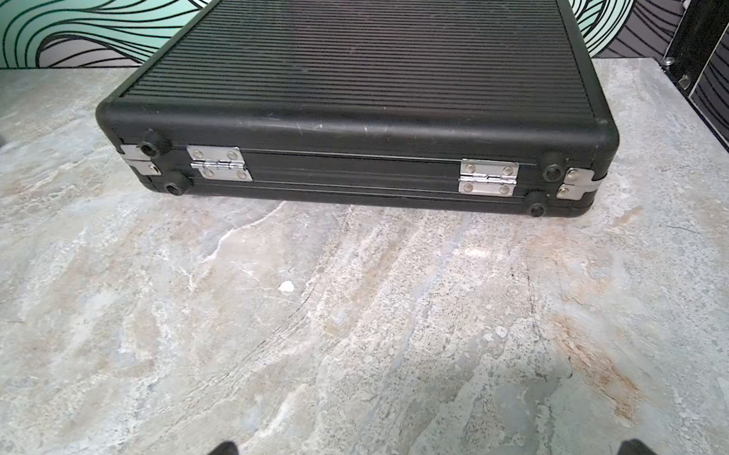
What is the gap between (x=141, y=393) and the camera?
0.636ft

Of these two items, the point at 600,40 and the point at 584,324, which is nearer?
the point at 584,324

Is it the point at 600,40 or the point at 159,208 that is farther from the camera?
the point at 600,40

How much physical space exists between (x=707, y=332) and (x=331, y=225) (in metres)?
0.224

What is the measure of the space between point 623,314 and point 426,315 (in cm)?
10.9

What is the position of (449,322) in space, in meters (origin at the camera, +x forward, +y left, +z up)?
(0.196, -0.047, -0.049)

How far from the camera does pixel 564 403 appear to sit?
0.161 meters

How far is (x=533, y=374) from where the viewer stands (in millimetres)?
172

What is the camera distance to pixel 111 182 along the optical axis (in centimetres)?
30.2

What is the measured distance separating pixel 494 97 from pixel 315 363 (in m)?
0.171

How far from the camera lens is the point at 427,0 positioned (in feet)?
1.022

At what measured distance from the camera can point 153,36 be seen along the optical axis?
0.444 m

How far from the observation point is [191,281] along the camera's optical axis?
0.770 ft

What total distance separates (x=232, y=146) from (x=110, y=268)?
0.102 meters

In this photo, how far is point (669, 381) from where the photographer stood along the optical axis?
16.0cm

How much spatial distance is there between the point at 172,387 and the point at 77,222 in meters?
0.147

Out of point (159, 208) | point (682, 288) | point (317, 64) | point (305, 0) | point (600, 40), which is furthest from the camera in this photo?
point (600, 40)

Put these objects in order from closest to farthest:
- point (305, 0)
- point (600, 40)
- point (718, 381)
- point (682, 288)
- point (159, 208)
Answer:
1. point (718, 381)
2. point (682, 288)
3. point (159, 208)
4. point (305, 0)
5. point (600, 40)

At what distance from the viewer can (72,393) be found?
0.199 meters

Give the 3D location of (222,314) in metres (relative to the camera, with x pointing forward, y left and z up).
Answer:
(0.218, 0.077, -0.045)

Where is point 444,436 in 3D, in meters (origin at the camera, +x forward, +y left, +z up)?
(0.160, -0.037, -0.089)

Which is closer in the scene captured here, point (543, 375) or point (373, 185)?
point (543, 375)

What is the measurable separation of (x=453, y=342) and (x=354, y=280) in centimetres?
6.7
